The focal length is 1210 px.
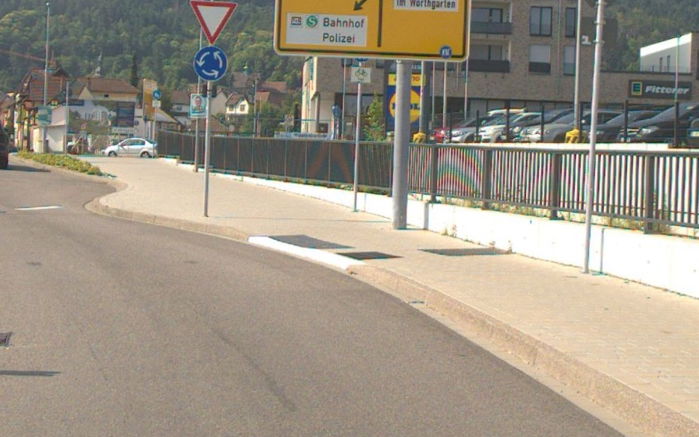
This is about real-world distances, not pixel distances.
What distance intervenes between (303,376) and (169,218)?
13.1m

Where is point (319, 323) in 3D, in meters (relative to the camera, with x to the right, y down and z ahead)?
(-0.25, 0.82, 9.94)

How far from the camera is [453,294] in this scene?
1092cm

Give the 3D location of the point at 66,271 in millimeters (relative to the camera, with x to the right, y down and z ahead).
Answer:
(-3124, 561, 13249)

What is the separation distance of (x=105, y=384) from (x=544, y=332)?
10.8 ft

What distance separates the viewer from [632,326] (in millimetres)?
9306

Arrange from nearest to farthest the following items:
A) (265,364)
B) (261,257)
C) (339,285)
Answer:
(265,364), (339,285), (261,257)

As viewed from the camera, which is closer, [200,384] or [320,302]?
[200,384]

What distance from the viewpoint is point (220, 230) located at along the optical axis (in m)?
19.1

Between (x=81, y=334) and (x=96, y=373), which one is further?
(x=81, y=334)

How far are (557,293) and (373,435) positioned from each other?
5222mm

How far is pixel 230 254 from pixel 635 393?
8.95 meters

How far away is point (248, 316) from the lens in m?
10.2

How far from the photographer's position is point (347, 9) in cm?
1925

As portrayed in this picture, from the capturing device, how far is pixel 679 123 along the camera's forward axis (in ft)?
98.2

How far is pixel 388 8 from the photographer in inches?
758

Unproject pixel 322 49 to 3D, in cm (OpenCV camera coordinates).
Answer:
(-43, -258, 1932)

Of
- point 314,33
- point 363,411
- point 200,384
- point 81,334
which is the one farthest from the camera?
point 314,33

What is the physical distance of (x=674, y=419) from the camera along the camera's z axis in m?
6.49

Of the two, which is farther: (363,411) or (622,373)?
(622,373)

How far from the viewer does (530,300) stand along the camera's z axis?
10.6 meters

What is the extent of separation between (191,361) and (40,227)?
36.6ft

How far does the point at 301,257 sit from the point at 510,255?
2591mm
